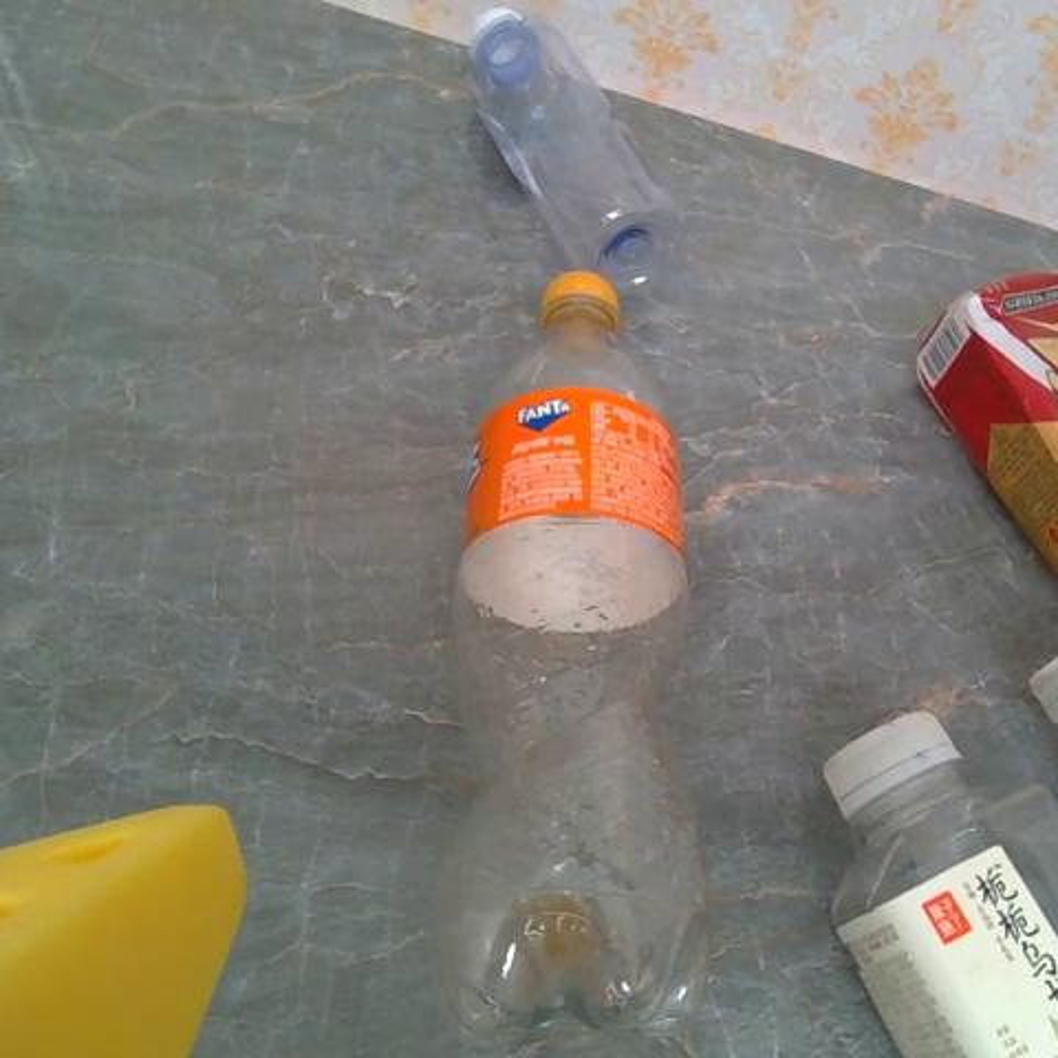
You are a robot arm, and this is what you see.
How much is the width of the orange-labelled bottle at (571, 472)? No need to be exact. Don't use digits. Six centimetres.
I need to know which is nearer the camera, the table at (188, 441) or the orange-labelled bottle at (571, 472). The orange-labelled bottle.
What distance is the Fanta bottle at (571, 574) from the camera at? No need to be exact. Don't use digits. Twenty-three centimetres.
